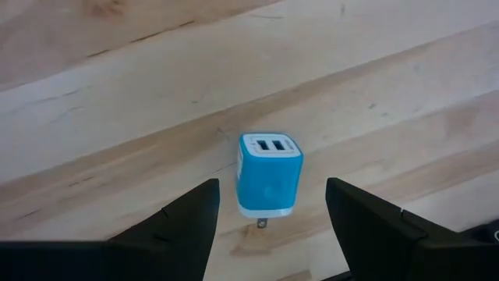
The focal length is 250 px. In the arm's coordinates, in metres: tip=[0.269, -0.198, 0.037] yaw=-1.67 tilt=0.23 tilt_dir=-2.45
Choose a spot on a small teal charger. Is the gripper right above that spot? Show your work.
Small teal charger: at (270, 155)
Spot straight below the gripper: (268, 169)
Error right in the image ≈ 0.001 m
Error up in the image ≈ 0.006 m
Image right, in the arm's axes = (cos(yaw), sin(yaw)) = (cos(-1.67), sin(-1.67)) = (-0.099, -0.995)
Image up, in the arm's axes = (-sin(yaw), cos(yaw)) = (0.995, -0.099)
Move = error right × image right + error up × image up = 0.001 × (-0.099, -0.995) + 0.006 × (0.995, -0.099) = (0.006, -0.002) m
Target = tip + move = (0.269, -0.198) + (0.006, -0.002) = (0.275, -0.200) m
Length of the move = √(0.006² + (-0.002)²) = 0.006 m
Lined up (within 0.02 m)? 0.006 < 0.02, so yes
